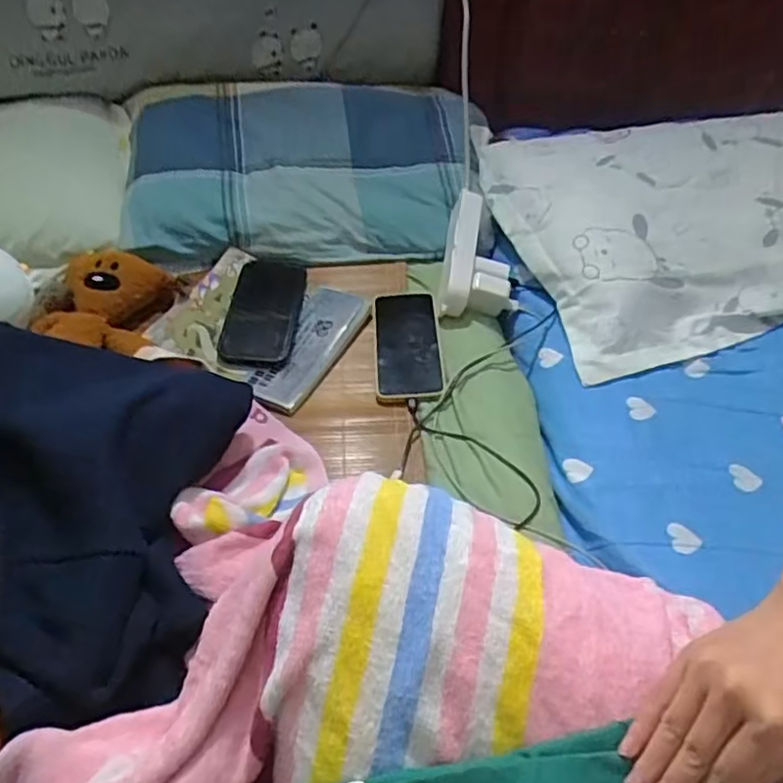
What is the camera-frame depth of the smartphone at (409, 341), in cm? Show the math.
Edge pixels: (397, 294), (408, 400)
Physical size across the view: about 12.7 cm
Size in the image = sqrt((408 - 397)^2 + (400 - 294)^2) = 107 px
Focal length: about 670 px
Depth = focal length * physical size / size in the image = 670 * 12.7 / 107 = 79.5 cm
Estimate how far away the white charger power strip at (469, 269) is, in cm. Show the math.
Edge pixels: (476, 193), (476, 311)
Physical size across the view: about 14.7 cm
Size in the image = 311 - 193 = 118 px
Depth = focal length * physical size / size in the image = 670 * 14.7 / 118 = 83.5 cm
